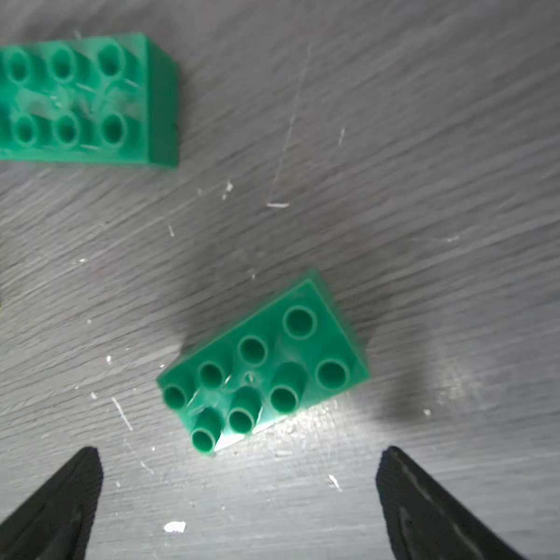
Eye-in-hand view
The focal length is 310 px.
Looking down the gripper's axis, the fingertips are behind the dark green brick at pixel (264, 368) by 1.3 centimeters.
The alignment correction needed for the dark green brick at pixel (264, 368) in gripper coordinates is 0.5 centimeters to the right and 2.3 centimeters up.
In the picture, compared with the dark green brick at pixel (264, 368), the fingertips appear lower.
